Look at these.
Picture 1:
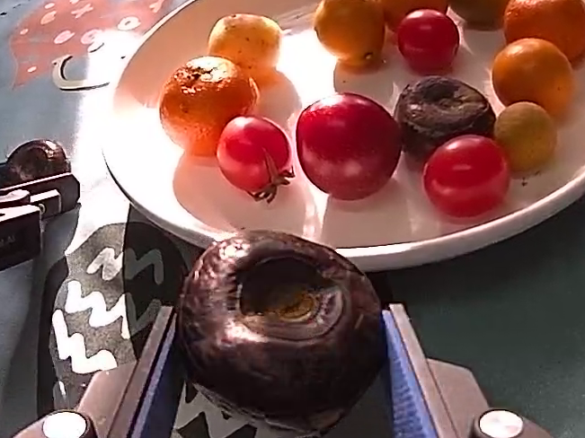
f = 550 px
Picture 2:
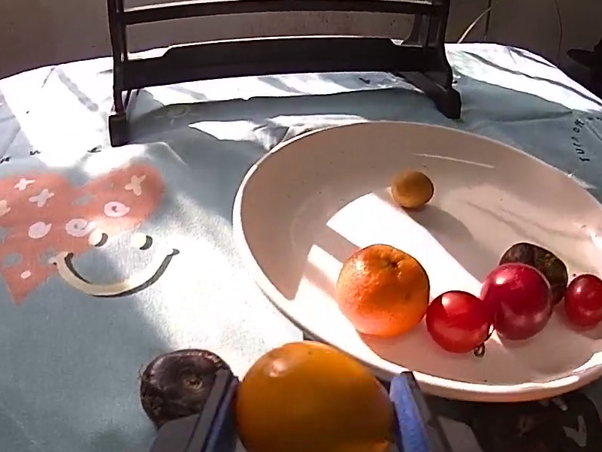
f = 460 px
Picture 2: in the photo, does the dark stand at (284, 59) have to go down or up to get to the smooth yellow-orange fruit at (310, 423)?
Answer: down
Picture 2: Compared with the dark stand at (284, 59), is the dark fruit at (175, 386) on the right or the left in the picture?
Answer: left
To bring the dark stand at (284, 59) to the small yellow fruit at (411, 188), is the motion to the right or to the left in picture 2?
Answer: right
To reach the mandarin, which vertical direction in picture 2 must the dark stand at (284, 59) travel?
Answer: down
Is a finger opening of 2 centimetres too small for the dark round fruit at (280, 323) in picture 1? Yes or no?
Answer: Yes.
